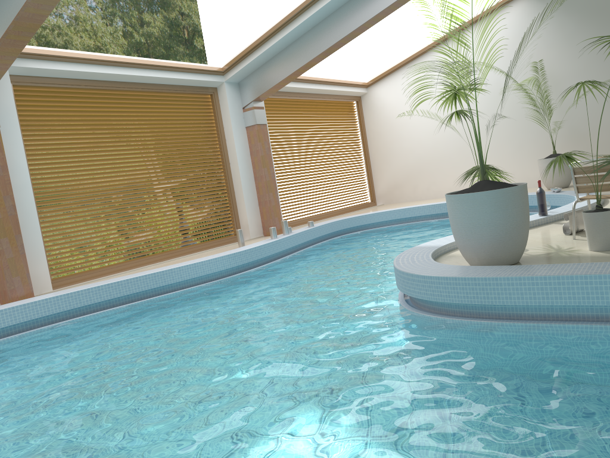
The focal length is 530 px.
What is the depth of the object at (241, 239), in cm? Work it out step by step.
Edge pixels: (239, 228), (241, 246)
Physical size ≈ 31.1 cm
Size in pixels = √((241 − 239)² + (246 − 228)²) = 18 px
Depth = focal length × physical size ÷ size in pixels = 530 × 31.1 ÷ 18 = 915.7 cm
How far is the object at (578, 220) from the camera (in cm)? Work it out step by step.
Edge pixels: (583, 207), (565, 235)
Physical size ≈ 33.3 cm
Size in pixels = √((583 − 565)² + (235 − 207)²) = 33 px
Depth = focal length × physical size ÷ size in pixels = 530 × 33.3 ÷ 33 = 534.8 cm
